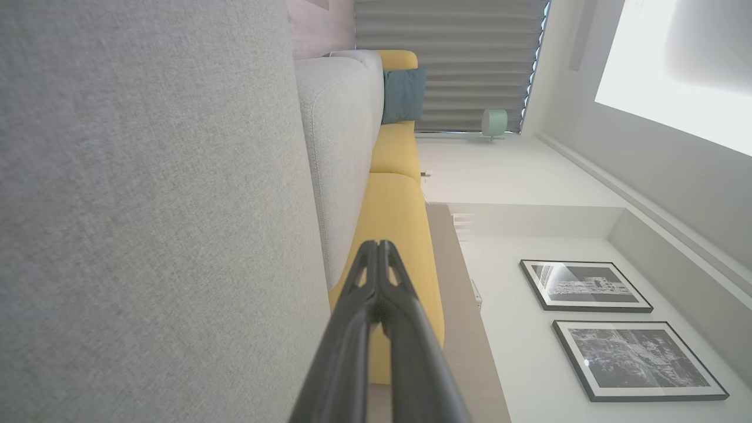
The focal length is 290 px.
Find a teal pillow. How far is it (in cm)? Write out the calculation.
Position in the image: (403, 81)
Opposite edges: (402, 119), (405, 70)
Size in pixels = sqrt((405 - 402)^2 + (119 - 70)^2) = 49 px
Real size: about 42.3 cm
Depth = focal length * real size / size in pixels = 290 * 42.3 / 49 = 250.3 cm
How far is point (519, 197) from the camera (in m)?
2.136
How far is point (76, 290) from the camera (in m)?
0.112
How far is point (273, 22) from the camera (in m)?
0.293
